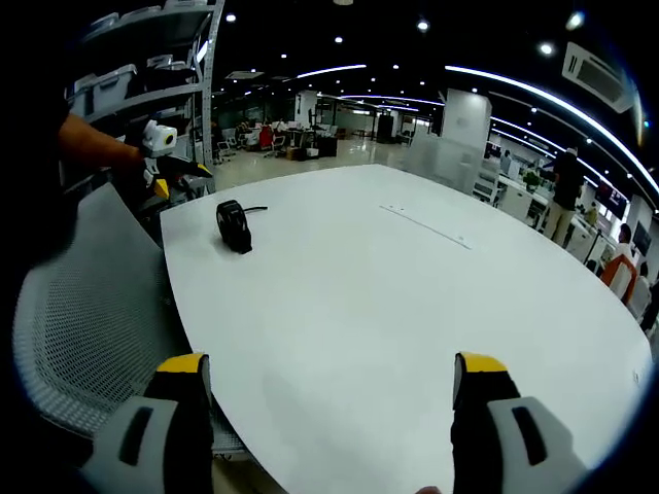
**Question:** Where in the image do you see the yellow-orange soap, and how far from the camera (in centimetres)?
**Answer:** Not in the image

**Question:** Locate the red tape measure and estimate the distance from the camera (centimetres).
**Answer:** No red tape measure in view

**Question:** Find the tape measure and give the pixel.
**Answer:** (x=234, y=223)

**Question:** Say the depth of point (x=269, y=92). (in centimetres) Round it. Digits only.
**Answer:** 498

